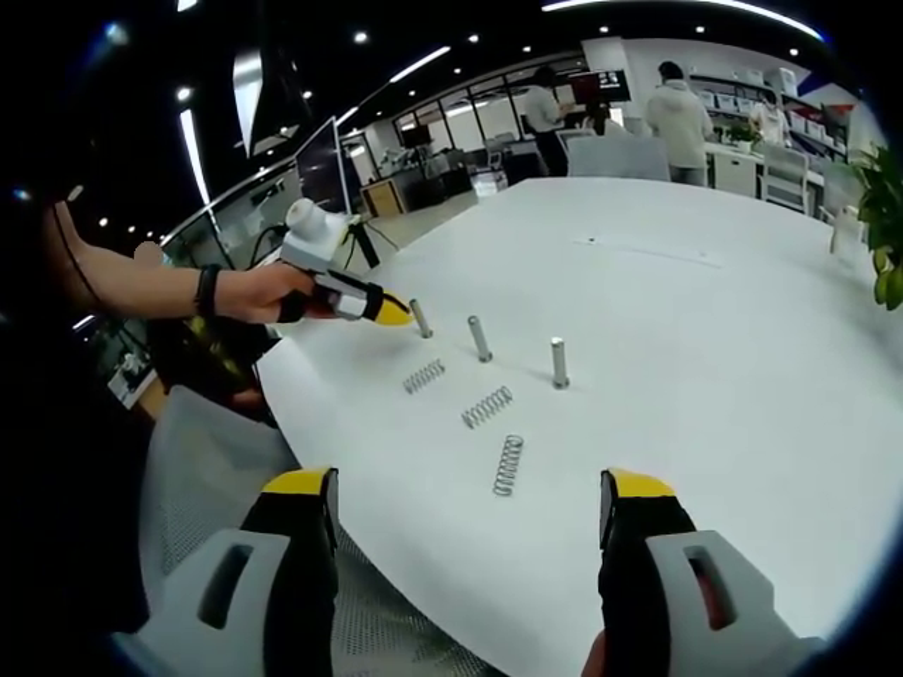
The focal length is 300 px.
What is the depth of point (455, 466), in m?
0.253
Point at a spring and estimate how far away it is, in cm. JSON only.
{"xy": [490, 405], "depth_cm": 29.5}
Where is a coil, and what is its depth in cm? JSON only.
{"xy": [433, 370], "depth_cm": 36.0}
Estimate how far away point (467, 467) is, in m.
0.249
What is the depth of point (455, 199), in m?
4.643
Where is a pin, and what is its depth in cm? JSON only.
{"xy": [484, 351], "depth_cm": 33.8}
